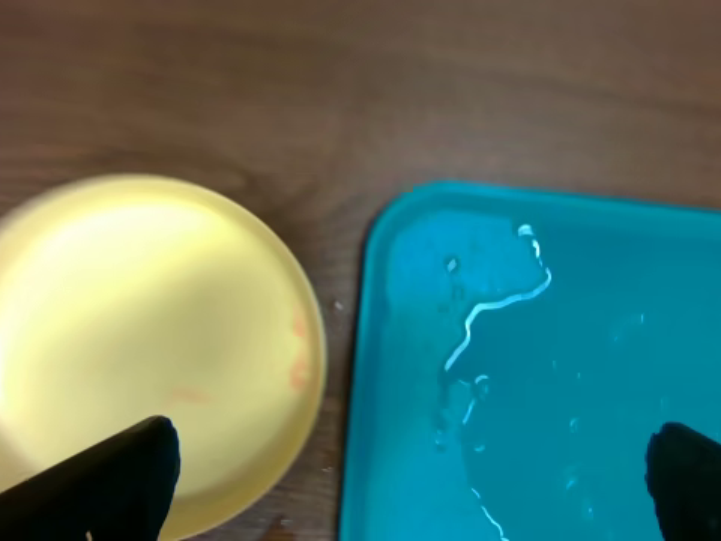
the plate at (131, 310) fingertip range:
23.0 centimetres
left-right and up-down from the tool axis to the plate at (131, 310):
15.5 centimetres to the left / 6.3 centimetres down
